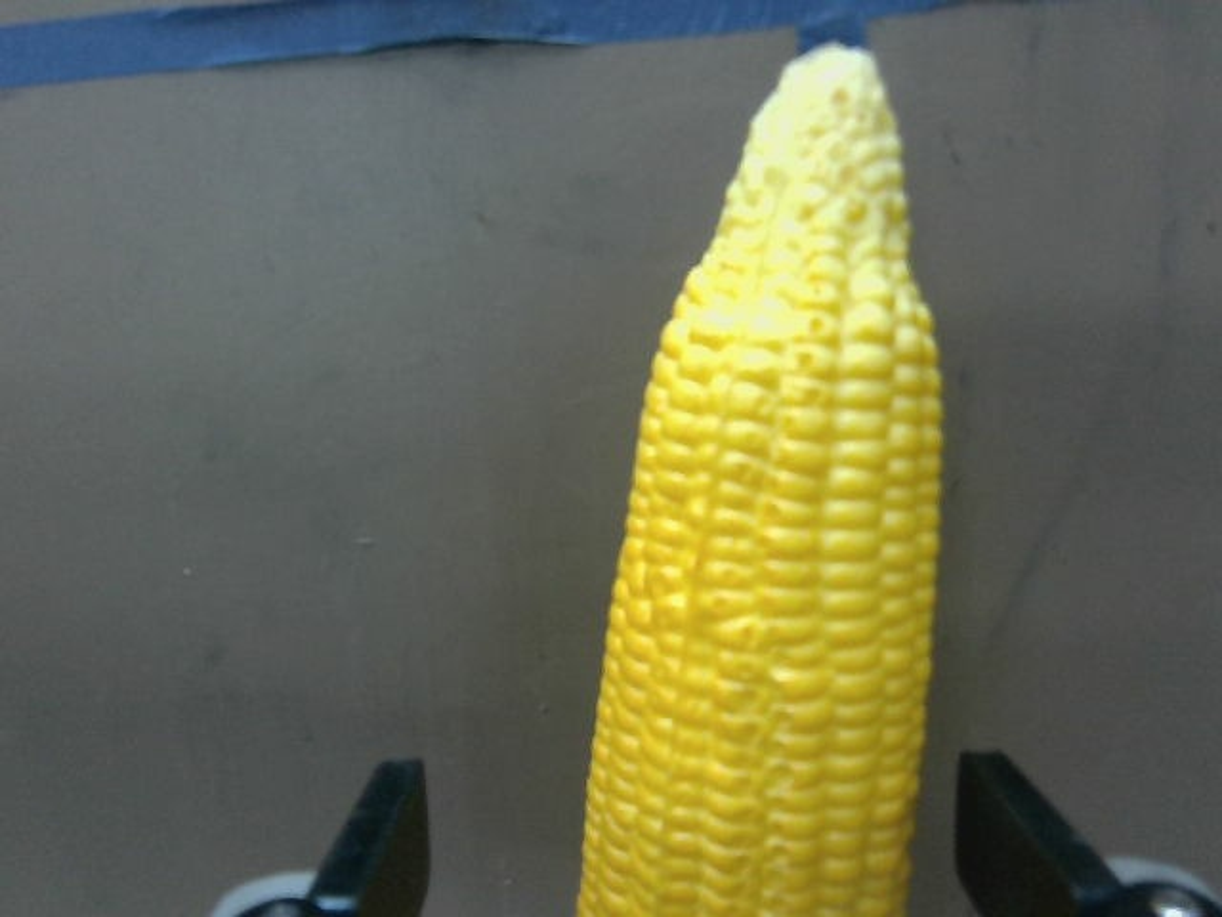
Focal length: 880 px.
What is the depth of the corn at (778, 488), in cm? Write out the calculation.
Real span ≈ 4.1 cm
Edges: (634, 473), (936, 505)
Apparent span = sqrt((936 - 634)^2 + (505 - 473)^2) = 304 px
Distance from the camera = focal length * real span / apparent span = 880 * 4.1 / 304 = 11.9 cm
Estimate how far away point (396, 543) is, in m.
0.17
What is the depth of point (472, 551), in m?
0.17
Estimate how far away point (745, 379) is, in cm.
11.3
